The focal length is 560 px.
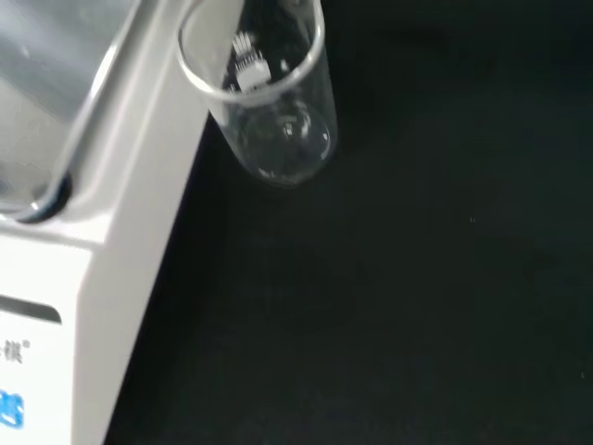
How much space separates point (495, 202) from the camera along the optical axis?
24.7 cm

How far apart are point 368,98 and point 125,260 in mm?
136

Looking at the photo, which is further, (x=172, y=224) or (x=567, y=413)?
(x=172, y=224)

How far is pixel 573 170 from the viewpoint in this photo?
24.7cm

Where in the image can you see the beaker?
(269, 101)

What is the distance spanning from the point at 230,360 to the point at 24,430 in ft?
0.261

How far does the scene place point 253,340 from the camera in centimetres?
24.1

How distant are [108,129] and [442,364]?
15.8 cm

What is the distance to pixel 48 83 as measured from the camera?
21.2 cm

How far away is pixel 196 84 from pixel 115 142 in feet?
0.125

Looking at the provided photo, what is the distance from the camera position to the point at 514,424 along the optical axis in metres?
0.217

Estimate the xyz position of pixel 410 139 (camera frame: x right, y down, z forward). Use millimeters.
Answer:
(51, -39, 263)

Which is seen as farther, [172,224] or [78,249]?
[172,224]

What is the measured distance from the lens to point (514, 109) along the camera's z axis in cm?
26.0

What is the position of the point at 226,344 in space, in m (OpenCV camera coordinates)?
(-0.031, 0.052, 0.242)

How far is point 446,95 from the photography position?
26.8cm

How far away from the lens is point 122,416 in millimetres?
238
